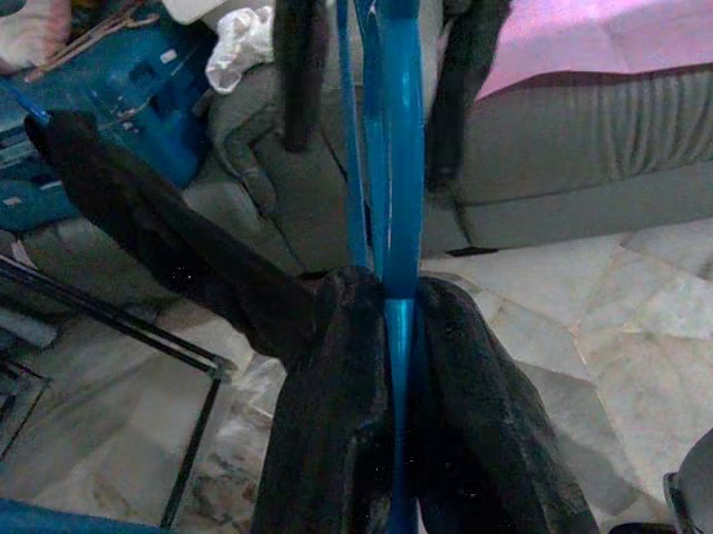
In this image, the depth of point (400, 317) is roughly 3.1 in.
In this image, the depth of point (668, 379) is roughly 31.2 in.
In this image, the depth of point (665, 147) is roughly 30.5 in.
